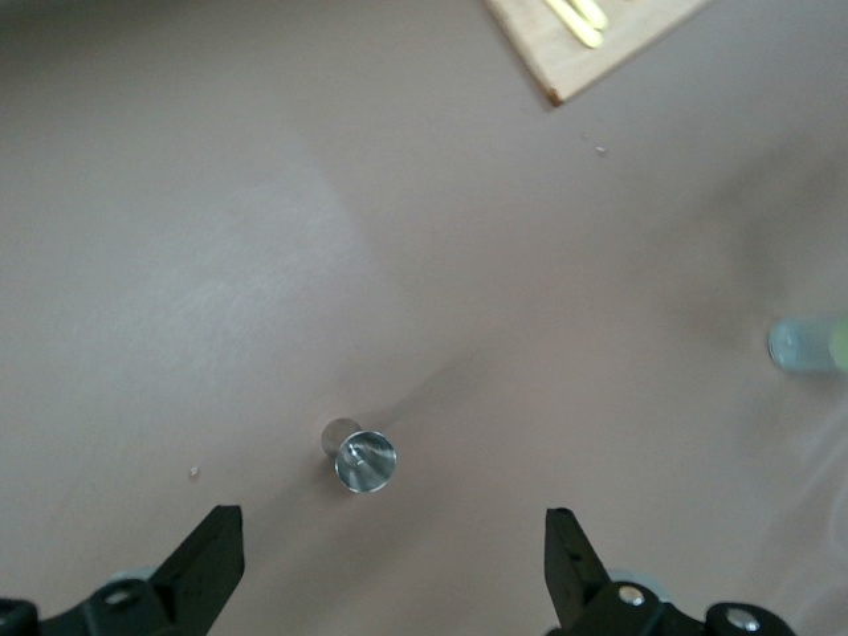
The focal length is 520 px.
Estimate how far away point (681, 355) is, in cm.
64.8
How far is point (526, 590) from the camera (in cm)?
56.4
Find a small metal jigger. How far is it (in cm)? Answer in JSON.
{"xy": [361, 459], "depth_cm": 40.8}
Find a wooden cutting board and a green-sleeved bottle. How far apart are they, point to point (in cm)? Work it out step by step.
Wooden cutting board: pixel (623, 54), depth ≈ 62.1 cm
Green-sleeved bottle: pixel (808, 342), depth ≈ 65.5 cm
Offset in the image plane ≈ 43.3 cm
Depth offset = 65.5 − 62.1 = 3.4 cm
Total distance = √(offset in the image plane² + depth offset²) = √(43.3² + 3.4²) = 43.4 cm
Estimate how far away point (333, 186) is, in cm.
51.8
